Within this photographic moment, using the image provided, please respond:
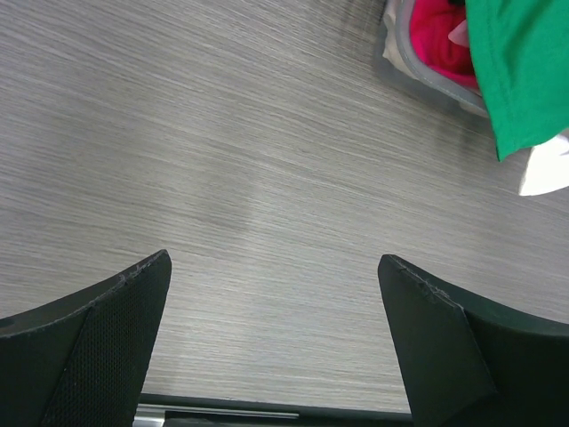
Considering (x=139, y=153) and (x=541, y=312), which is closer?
(x=139, y=153)

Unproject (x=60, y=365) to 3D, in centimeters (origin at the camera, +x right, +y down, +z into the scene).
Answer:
(-4.7, 3.1, 7.2)

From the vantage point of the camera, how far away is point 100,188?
281mm

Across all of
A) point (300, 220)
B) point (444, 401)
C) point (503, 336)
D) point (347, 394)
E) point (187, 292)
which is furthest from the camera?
point (347, 394)

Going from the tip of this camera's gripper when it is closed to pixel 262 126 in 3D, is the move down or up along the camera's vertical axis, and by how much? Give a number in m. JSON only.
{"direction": "up", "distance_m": 0.099}

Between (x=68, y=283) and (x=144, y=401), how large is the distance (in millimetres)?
124

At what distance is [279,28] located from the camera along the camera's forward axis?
0.318 metres

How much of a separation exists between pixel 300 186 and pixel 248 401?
213 millimetres

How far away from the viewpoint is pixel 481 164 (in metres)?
0.403

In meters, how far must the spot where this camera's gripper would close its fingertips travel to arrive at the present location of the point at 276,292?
0.194

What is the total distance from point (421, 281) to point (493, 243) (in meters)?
0.375

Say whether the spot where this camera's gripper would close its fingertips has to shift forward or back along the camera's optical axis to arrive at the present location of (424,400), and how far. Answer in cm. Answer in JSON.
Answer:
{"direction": "back", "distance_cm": 4.5}

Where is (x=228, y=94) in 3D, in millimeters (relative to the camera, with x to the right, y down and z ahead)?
(-51, -106, 307)

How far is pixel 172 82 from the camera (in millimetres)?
292

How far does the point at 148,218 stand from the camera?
11.58 inches

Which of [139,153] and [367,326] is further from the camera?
[367,326]

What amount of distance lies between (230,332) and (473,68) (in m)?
0.318

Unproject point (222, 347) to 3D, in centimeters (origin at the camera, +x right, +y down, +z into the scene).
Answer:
(-5.8, 12.2, 32.2)

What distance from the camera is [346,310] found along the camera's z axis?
36.0cm

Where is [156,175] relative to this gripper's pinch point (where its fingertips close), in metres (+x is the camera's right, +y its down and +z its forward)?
(-0.106, -0.052, 0.144)

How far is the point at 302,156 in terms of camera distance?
1.093 feet

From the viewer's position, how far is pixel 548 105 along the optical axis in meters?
0.289

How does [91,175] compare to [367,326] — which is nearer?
[91,175]

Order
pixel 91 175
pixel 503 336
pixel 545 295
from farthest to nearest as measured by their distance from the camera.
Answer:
pixel 545 295
pixel 91 175
pixel 503 336

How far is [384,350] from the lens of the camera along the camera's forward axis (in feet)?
1.242

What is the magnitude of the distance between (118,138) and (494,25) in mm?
308

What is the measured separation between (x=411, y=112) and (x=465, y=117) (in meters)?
0.074
